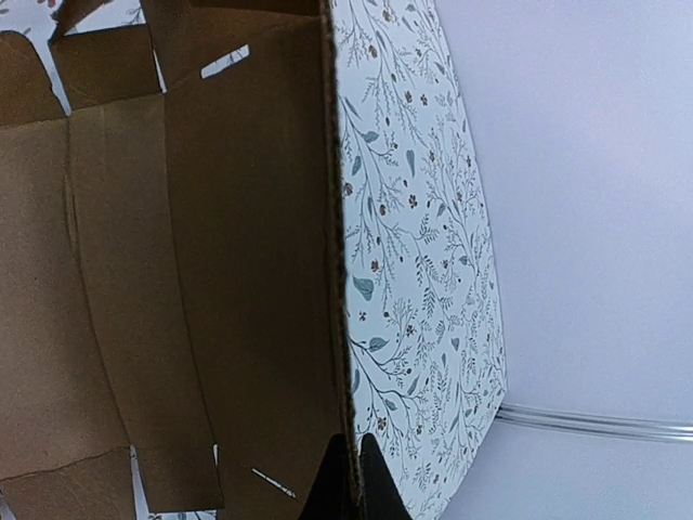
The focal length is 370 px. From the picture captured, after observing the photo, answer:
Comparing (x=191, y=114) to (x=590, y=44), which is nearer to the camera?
(x=191, y=114)

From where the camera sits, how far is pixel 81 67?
0.459 feet

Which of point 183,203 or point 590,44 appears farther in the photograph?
point 590,44

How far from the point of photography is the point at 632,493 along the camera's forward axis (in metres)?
0.42

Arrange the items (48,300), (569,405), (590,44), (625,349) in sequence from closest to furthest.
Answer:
(48,300) → (590,44) → (625,349) → (569,405)

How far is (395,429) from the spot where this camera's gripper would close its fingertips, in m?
0.32

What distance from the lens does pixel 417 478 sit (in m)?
0.42

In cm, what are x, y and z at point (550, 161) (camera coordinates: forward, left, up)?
(49.7, -31.1, 14.7)

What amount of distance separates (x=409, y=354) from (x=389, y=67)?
322 millimetres

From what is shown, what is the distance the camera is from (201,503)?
0.631 feet

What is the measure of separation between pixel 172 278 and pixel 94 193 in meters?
0.06

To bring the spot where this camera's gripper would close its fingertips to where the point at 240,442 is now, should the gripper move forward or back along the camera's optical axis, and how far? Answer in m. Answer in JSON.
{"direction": "forward", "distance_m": 0.088}

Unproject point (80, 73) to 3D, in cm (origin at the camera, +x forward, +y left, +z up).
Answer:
(14.1, 13.9, 9.6)

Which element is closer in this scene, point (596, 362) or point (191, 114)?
point (191, 114)

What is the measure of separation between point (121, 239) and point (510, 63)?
549mm

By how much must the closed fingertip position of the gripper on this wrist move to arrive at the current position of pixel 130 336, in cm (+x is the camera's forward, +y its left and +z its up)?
(8.0, 11.8, 1.0)

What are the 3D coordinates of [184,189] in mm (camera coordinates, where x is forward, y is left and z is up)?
(177, 84, 35)

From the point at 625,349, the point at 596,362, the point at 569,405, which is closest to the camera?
the point at 625,349

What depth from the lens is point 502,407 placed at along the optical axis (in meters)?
0.73

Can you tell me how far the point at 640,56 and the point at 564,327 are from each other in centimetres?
47.1

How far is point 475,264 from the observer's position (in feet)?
1.80

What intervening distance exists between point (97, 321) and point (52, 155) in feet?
0.29

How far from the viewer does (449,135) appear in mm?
485

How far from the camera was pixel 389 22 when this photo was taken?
1.247 ft

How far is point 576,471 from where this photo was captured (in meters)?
0.53

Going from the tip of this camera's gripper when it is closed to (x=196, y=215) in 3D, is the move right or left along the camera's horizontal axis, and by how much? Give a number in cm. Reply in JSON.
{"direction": "left", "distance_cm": 7.7}

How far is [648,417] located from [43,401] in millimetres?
892
